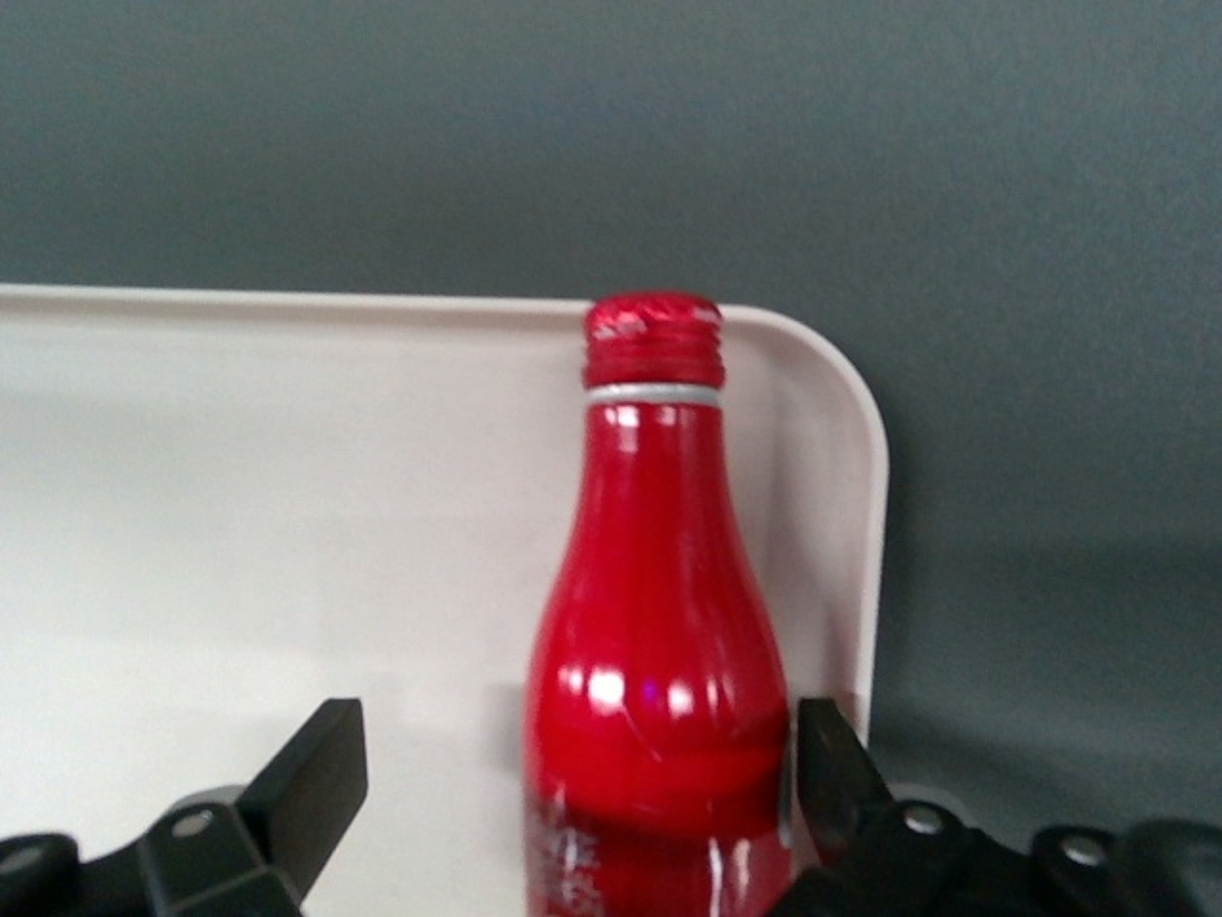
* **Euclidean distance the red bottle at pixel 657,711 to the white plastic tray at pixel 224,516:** 14 centimeters
